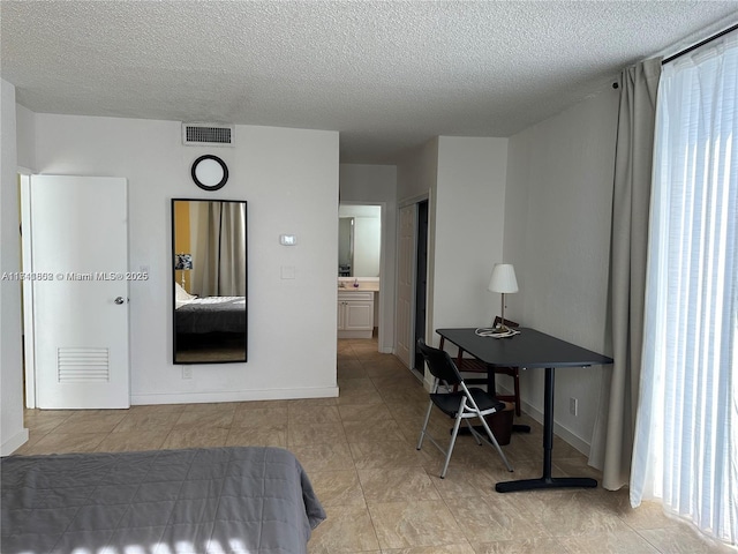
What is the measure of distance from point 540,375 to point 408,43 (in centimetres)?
288

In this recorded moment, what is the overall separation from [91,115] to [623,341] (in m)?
4.45

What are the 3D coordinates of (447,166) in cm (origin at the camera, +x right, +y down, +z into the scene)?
(77, -108, 459)

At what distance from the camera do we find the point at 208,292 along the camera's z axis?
432 centimetres

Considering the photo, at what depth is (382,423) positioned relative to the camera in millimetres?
3959

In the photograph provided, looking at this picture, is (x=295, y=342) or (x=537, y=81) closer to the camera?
(x=537, y=81)

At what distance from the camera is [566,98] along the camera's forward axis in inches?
134

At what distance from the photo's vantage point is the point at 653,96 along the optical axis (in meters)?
2.58

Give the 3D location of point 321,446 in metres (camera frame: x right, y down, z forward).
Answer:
(-0.35, 1.25, 3.48)

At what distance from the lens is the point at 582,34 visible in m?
2.38

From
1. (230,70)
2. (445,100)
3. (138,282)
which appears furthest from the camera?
(138,282)

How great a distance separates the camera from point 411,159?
554 centimetres

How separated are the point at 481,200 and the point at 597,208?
4.95 ft

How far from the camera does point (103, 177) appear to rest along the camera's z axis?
13.4 feet

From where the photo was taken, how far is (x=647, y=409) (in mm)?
2592

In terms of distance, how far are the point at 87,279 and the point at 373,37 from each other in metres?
3.21

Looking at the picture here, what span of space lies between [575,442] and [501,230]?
2112 millimetres

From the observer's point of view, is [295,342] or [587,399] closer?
[587,399]

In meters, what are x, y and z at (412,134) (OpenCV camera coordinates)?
(0.42, -1.38, 4.54)

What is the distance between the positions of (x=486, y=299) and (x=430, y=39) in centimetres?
285

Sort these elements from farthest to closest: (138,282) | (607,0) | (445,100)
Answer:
(138,282) → (445,100) → (607,0)

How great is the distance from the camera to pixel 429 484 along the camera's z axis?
294 cm

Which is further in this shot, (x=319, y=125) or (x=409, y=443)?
(x=319, y=125)
